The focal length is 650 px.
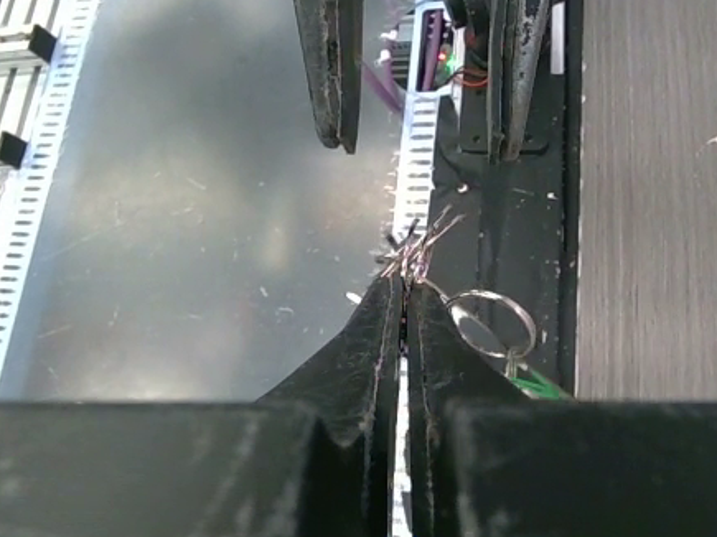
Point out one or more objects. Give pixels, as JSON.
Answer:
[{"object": "keyring", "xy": [490, 318]}]

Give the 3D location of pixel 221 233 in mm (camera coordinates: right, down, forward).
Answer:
(-112, -30, 546)

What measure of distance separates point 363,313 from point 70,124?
1.959 feet

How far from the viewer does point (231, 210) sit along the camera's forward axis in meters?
0.55

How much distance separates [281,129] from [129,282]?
0.595ft

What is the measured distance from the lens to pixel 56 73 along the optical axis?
651 mm

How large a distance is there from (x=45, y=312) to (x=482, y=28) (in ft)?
1.43

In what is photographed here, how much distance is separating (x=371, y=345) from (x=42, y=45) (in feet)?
2.20

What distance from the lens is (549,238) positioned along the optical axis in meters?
0.46

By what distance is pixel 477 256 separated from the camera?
47.2 centimetres

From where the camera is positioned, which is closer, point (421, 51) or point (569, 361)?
point (569, 361)

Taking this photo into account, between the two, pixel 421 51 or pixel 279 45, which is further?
pixel 279 45

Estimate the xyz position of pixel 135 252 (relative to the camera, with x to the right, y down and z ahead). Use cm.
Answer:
(-18.8, -1.4, 56.8)

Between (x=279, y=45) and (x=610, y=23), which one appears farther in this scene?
(x=279, y=45)

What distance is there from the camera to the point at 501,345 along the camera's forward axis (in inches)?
17.83

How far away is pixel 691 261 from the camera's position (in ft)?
1.40

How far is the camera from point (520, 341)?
17.73 inches

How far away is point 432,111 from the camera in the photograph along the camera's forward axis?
0.51m
